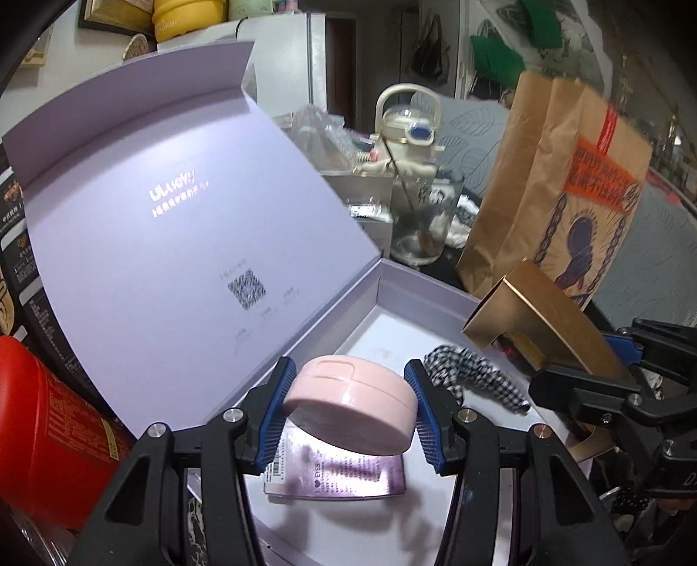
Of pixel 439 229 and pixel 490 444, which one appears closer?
pixel 490 444

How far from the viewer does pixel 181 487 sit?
5.1 centimetres

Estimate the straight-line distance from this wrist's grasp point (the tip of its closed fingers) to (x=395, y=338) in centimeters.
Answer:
11.0

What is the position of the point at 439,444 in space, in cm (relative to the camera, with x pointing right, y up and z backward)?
(2.7, -4.4, -6.7)

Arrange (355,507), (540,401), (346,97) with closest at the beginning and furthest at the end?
1. (540,401)
2. (355,507)
3. (346,97)

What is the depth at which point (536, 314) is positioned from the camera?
0.282 feet

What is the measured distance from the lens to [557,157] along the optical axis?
118mm

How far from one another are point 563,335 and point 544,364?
0.014 meters

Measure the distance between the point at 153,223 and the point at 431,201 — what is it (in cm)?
30.2

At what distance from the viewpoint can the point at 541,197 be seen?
14.3 centimetres

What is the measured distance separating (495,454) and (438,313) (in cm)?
17.0

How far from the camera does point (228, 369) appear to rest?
137 millimetres

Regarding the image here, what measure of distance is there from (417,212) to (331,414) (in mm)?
293

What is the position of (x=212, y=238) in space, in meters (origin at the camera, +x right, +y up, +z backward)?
(-0.083, 0.035, -0.148)

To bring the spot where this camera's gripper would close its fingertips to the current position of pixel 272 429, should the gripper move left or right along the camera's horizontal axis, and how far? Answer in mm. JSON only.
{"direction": "left", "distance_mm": 24}

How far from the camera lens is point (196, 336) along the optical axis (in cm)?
13.1

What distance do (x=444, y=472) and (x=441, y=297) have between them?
163mm

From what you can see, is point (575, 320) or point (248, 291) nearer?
point (575, 320)

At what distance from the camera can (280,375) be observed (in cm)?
9.9

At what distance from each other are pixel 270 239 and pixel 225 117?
122 millimetres

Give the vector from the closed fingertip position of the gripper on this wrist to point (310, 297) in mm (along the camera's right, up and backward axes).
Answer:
(-25, 33, -47)

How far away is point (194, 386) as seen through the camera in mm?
123

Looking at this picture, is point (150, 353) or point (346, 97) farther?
point (346, 97)

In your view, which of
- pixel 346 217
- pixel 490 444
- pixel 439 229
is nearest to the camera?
pixel 490 444

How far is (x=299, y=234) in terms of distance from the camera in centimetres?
18.4

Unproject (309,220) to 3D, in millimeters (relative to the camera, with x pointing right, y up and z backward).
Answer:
(-28, 55, -191)

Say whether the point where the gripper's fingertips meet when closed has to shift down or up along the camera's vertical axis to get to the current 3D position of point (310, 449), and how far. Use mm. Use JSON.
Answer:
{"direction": "down", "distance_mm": 65}
